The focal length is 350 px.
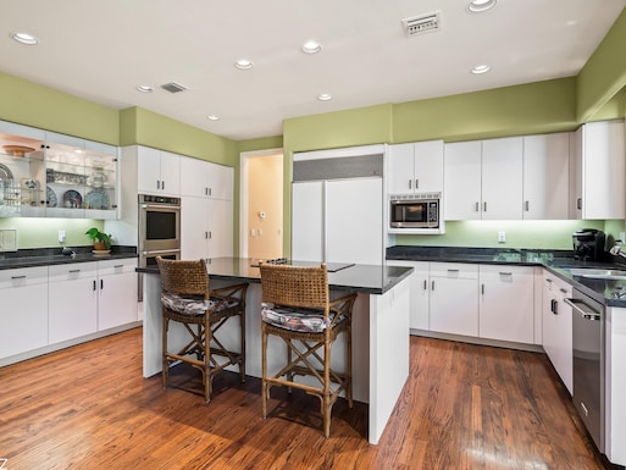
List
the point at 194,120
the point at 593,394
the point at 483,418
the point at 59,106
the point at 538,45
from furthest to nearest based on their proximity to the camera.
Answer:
the point at 194,120 → the point at 59,106 → the point at 538,45 → the point at 483,418 → the point at 593,394

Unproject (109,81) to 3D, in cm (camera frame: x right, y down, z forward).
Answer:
(-206, -155, 340)

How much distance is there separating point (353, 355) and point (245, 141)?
445 cm

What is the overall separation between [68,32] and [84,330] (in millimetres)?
2844

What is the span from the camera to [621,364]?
1.83 metres

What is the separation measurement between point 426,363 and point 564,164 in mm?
2535

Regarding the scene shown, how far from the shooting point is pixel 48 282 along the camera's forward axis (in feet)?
10.8

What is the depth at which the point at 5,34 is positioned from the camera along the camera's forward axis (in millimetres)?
2517

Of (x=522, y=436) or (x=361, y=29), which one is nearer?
(x=522, y=436)

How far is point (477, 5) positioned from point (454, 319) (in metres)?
2.94

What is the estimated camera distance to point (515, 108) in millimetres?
3793

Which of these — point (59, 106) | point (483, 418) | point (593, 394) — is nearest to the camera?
point (593, 394)

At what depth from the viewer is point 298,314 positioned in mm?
2159

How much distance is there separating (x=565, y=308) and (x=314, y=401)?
1.97 metres

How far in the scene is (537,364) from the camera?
3405mm

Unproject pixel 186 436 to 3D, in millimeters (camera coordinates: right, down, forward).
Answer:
(-764, 1204, 2087)

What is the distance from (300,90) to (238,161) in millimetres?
2500

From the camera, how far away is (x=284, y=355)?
266 centimetres

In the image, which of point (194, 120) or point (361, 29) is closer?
point (361, 29)

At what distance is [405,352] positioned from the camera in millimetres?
2863

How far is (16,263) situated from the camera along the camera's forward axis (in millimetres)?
3061

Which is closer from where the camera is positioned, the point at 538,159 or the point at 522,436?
the point at 522,436

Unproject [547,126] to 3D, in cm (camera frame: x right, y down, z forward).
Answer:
(237, -111, 371)
